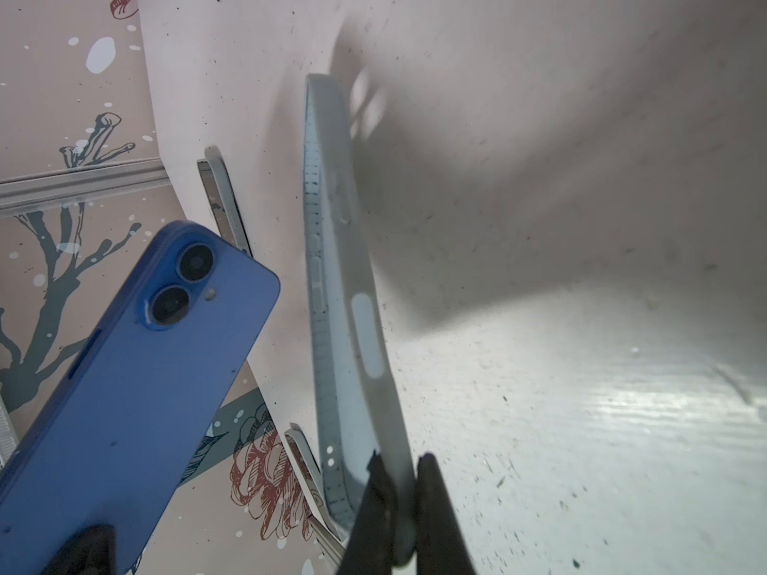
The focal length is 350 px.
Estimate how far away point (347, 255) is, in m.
0.100
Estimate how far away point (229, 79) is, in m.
0.255
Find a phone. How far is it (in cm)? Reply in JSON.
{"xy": [95, 467], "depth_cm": 13.1}
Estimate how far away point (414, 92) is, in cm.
12.0
